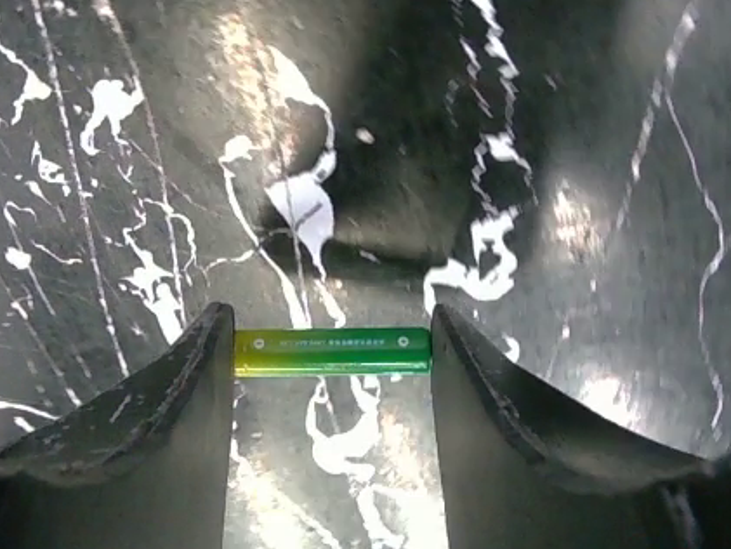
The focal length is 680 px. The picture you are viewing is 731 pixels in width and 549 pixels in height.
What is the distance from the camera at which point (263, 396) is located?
0.188 meters

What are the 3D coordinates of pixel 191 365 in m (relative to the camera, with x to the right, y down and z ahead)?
(-0.027, 0.014, 0.107)

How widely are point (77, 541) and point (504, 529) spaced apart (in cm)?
5.1

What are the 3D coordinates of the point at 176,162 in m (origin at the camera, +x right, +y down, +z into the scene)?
(-0.043, -0.026, 0.152)

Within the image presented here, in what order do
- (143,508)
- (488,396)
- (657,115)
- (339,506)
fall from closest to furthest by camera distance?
(143,508)
(488,396)
(657,115)
(339,506)

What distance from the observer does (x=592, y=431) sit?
8.3 cm

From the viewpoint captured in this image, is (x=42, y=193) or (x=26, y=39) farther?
(x=42, y=193)

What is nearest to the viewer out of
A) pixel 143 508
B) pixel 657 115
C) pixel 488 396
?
pixel 143 508

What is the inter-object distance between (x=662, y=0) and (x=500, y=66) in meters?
0.030

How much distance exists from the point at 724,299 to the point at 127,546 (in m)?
0.133

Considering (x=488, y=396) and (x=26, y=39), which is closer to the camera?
(x=488, y=396)

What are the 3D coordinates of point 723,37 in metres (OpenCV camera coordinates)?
(0.065, -0.043, 0.122)

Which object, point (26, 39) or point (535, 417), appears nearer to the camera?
point (535, 417)

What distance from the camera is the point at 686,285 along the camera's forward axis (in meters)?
0.151

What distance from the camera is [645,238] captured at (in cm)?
14.6

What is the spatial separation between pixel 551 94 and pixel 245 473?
14.0 cm

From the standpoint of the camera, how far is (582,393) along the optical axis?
0.171m

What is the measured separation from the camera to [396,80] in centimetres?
13.5

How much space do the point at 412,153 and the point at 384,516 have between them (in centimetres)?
11.7

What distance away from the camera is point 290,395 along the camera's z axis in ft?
0.610

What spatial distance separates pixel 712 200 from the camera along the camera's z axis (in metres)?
0.139

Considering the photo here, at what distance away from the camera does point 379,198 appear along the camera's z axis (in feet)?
0.492

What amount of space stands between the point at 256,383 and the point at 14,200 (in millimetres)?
77
